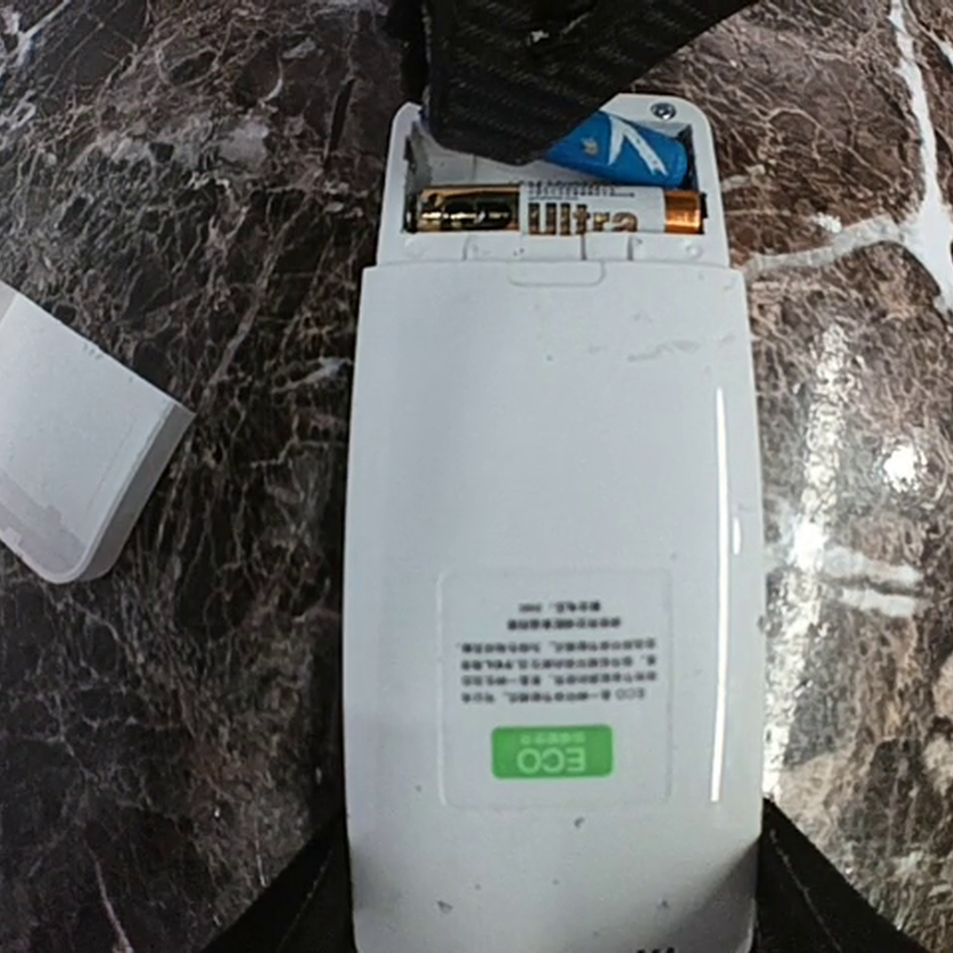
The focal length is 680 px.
Before grasping the white remote control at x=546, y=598, what lateral and vertical alignment move is needed (cm)?
0.1 to the left, 4.0 up

What's the remaining forward stroke to the batteries (cm)? Digits only.
3.9

State the up/down offset of the batteries from the gripper's pointing line in the gripper's own frame. [cm]
8.5 up

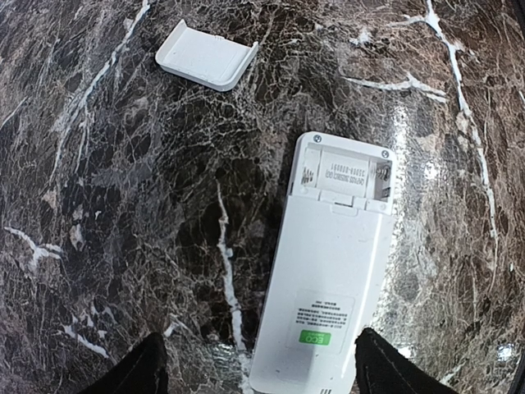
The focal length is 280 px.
Before grasping the white remote control, what lateral and vertical alignment move is needed (cm)?
3.3 to the right, 0.5 up

What's the remaining forward stroke to the white remote control (cm)? Digits only.
3.8

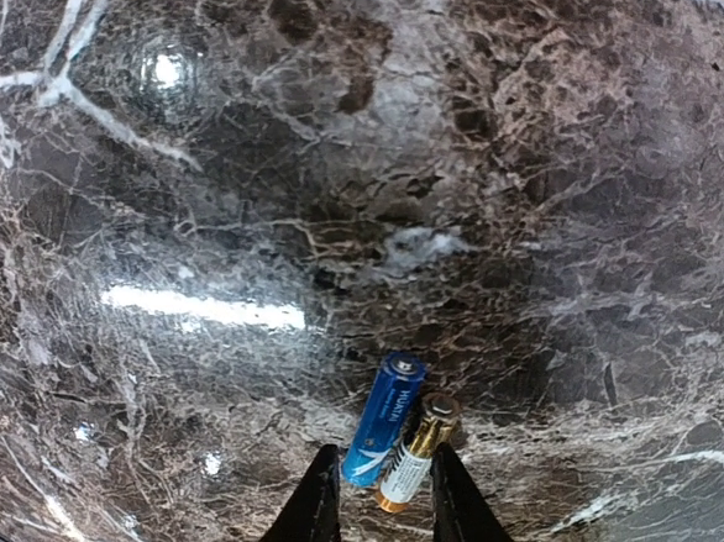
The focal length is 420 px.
Before grasping the batteries at x=398, y=425, what lateral and vertical alignment move is needed (cm)?
0.3 to the right, 0.7 up

What's the remaining forward stroke to the batteries at x=398, y=425 (cm)? Digits only.
0.6

